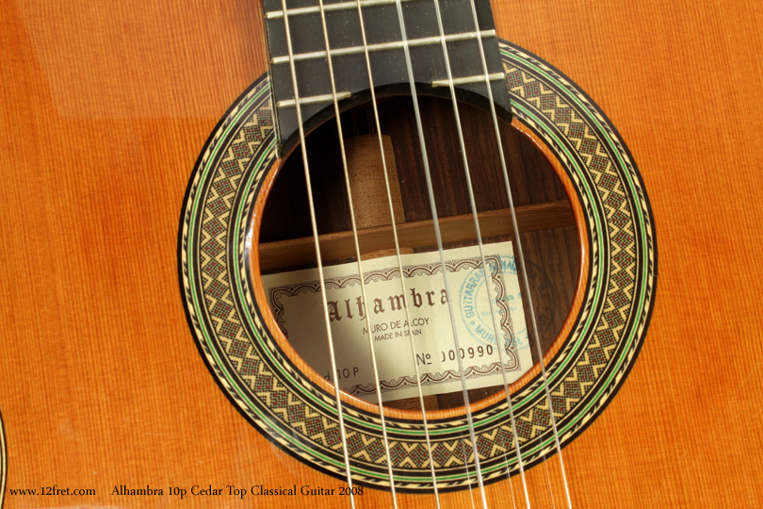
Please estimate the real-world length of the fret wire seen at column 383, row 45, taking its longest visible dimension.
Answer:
5.5 centimetres
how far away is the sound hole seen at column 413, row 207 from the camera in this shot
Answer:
27.5 centimetres
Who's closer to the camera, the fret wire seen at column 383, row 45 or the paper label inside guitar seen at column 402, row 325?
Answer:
The fret wire
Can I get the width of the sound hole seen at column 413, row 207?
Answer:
9.3 centimetres
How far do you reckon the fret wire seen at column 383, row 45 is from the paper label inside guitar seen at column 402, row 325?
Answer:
8.5 centimetres
